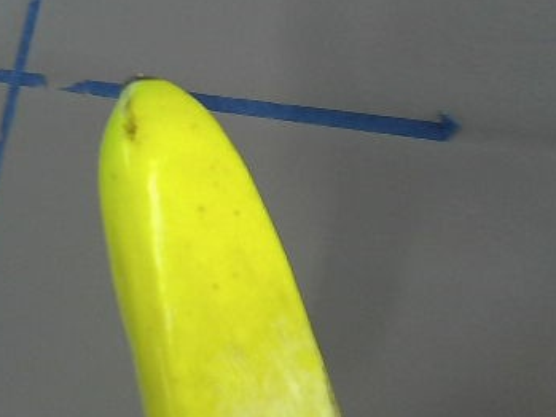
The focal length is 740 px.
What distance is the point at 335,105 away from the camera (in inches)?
17.14

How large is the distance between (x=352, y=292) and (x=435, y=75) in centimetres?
12.9

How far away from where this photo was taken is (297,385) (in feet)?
0.45

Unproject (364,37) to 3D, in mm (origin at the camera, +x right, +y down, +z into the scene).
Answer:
(50, -100, 437)

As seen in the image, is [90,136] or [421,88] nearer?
[421,88]

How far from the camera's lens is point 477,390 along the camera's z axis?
1.265ft

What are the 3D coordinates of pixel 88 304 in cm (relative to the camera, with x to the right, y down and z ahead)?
(-12.3, 6.3, 47.0)

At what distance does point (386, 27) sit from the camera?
43.3cm

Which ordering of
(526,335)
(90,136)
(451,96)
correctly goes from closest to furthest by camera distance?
(526,335) < (451,96) < (90,136)

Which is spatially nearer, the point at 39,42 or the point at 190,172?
the point at 190,172

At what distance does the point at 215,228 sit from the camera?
5.78 inches

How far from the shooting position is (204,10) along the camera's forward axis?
476mm

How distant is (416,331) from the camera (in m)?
0.40

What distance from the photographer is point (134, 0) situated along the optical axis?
0.50 meters

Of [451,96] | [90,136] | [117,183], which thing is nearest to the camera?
[117,183]

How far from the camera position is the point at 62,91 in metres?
0.50

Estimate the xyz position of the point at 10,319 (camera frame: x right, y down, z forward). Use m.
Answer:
(-0.183, 0.076, 0.489)

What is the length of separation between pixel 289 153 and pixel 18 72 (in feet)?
0.72

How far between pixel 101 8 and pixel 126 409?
27.1 centimetres

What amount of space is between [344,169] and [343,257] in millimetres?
50

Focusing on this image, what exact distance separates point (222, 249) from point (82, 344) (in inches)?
13.84

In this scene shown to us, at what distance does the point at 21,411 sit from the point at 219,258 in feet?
1.27
